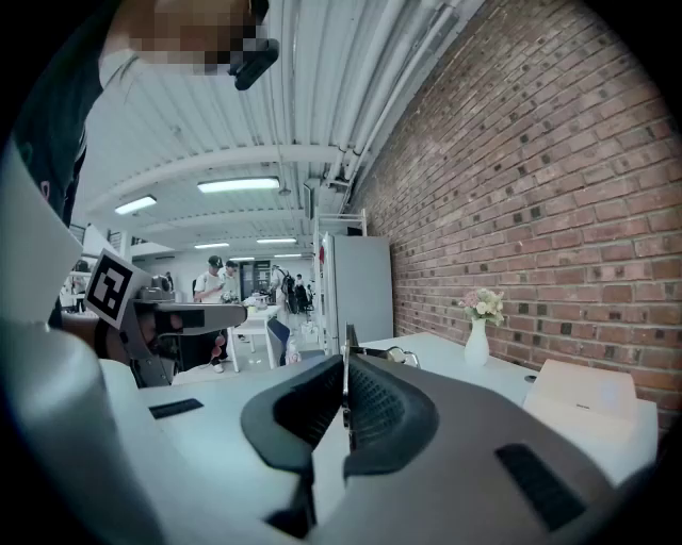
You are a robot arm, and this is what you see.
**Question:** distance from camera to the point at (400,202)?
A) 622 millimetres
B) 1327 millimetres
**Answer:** B) 1327 millimetres

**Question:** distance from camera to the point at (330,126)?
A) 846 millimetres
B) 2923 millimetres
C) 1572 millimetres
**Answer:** C) 1572 millimetres

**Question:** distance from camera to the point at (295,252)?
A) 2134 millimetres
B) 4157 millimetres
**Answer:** B) 4157 millimetres

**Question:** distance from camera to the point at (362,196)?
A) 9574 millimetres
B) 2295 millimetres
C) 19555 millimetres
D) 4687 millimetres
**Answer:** B) 2295 millimetres

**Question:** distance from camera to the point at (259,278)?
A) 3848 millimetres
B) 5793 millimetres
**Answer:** A) 3848 millimetres

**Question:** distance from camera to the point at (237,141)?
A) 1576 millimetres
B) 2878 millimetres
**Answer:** A) 1576 millimetres

